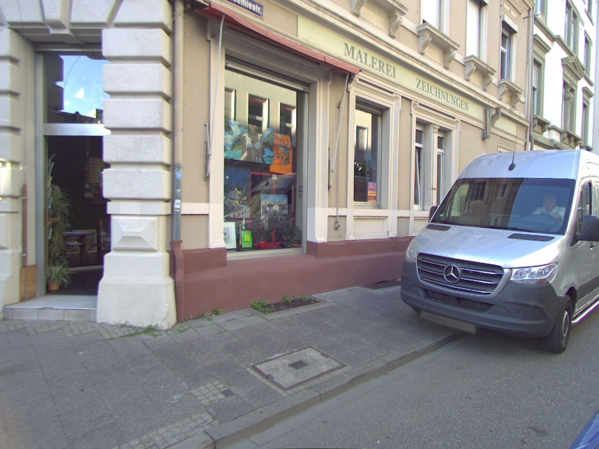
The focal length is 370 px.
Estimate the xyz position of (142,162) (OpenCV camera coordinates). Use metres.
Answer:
(-1.93, -0.74, 4.67)

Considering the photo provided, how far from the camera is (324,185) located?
6693 millimetres

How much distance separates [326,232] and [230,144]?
2205 millimetres

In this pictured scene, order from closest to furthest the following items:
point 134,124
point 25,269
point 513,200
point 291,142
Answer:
point 134,124 → point 25,269 → point 513,200 → point 291,142

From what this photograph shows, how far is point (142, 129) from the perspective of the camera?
4645 mm

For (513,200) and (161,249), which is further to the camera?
(513,200)

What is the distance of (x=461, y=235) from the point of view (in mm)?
4603

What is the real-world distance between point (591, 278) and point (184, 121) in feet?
18.8

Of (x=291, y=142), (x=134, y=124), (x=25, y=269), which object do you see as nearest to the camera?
(x=134, y=124)

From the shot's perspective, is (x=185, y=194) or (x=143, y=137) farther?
(x=185, y=194)

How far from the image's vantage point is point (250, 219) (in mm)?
6474

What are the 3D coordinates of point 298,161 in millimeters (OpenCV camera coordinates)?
(-18, -1128, 6848)

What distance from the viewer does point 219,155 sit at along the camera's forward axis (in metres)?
5.31

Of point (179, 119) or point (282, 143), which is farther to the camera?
point (282, 143)

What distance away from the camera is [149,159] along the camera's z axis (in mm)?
4605

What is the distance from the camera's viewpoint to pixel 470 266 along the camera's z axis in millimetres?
4177

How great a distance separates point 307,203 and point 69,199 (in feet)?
12.4

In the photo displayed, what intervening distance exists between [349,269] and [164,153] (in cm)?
385

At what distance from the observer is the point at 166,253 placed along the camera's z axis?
15.5 feet

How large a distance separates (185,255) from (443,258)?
10.7ft

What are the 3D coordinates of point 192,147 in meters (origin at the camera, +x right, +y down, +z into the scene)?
(-1.41, -0.99, 5.02)

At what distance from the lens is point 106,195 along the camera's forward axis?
4659mm

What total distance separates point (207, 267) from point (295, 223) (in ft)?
7.71
